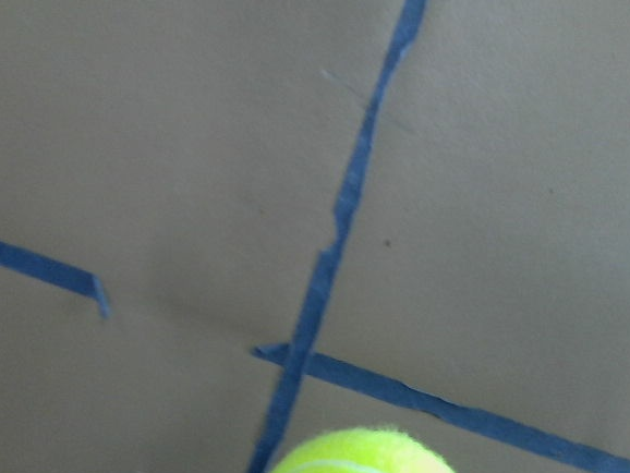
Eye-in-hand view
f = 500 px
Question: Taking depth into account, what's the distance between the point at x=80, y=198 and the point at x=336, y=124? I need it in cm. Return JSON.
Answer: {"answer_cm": 10.6}

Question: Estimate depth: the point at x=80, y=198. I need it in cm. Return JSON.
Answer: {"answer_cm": 19.9}

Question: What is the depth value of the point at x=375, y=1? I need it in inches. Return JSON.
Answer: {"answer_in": 8.0}

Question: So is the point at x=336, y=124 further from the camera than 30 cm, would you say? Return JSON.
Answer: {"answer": false}

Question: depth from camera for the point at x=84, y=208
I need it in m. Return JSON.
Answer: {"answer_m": 0.199}

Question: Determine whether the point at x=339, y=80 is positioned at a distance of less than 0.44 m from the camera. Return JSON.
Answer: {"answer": true}

